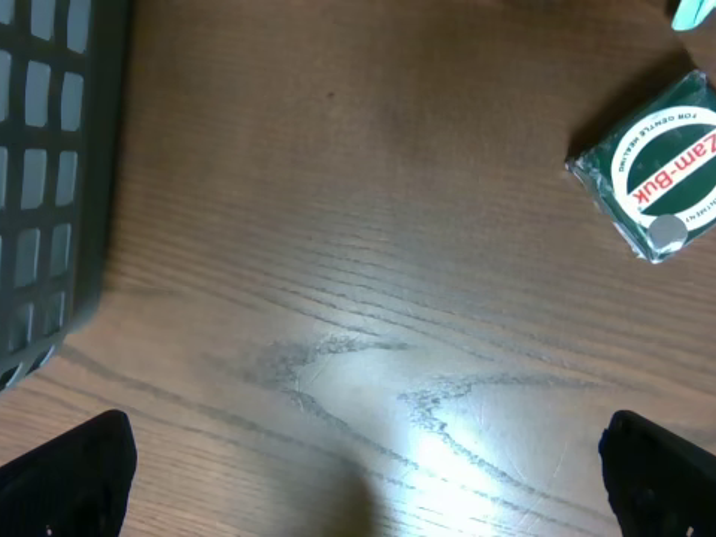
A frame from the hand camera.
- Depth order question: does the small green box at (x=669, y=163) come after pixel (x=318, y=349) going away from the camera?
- nope
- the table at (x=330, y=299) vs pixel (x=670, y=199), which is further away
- Ranking the table at (x=330, y=299) and pixel (x=670, y=199) by depth, the farther comes out as the table at (x=330, y=299).
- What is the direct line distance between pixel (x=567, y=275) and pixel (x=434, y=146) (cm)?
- The distance separating pixel (x=567, y=275) and pixel (x=434, y=146) is roughly 9.7 cm.
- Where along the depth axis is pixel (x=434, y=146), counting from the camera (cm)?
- The camera sees pixel (x=434, y=146) at a depth of 25.5 cm.
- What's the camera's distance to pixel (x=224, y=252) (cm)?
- In camera coordinates, pixel (x=224, y=252) has a depth of 28.7 cm.
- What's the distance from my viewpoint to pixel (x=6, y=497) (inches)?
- In camera coordinates, pixel (x=6, y=497) has a depth of 2.5 in.
